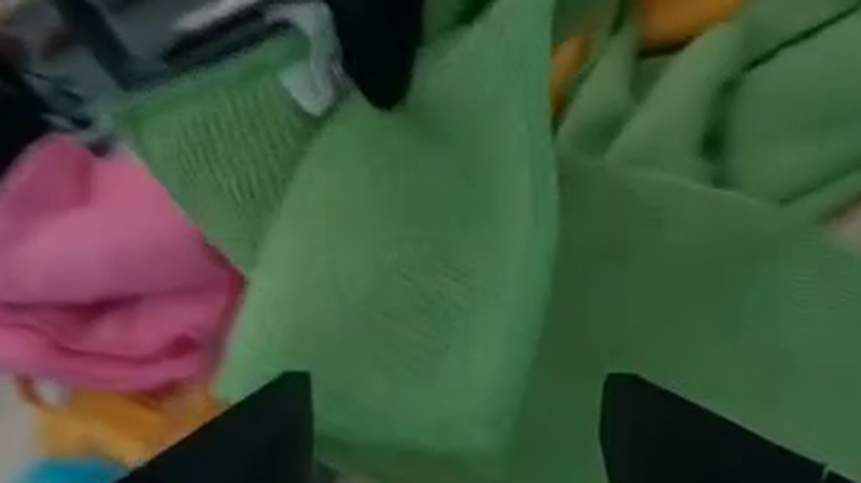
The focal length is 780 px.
(1) Compute the distance along the gripper's forward axis from the finger tips to the pink towel seen at x=92, y=297. Tell me briefly.
Solution: Close to 16.3 cm.
(2) To grab the pink towel seen at x=92, y=297, do I steer left or right? Tell me briefly.
Solution: Left, judging by the image.
(3) Report the green cloth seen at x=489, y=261's offset above or below the gripper's aim line in the gripper's own frame. Tell me briefly.
Solution: 1.2 cm up in the tool frame.
(4) How much further along its pointing direction must the tool tip go to reach the level of the green cloth? Tell me briefly.
Solution: 3.2 cm along the approach axis.
(5) How much left-right adjustment before the fingers are lined up with the green cloth? Reply in plain English.
Solution: 0.5 cm to the right to line up with the green cloth.
